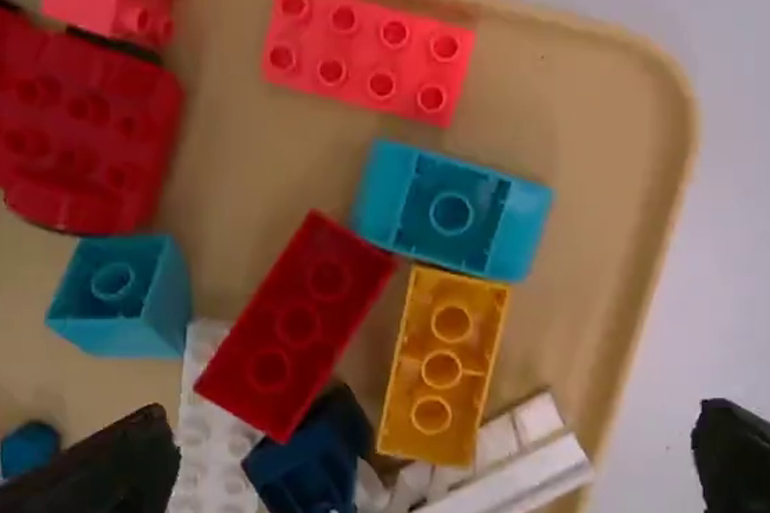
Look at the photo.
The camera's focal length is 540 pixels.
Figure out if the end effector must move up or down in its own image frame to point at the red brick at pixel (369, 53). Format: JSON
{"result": "up"}

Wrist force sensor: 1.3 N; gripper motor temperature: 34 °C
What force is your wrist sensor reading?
My wrist force sensor reads 1.3 N.

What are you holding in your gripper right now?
Nothing

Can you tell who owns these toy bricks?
No, I can't tell who owns them from what I see.

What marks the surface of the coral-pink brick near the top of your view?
Two rows of round studs

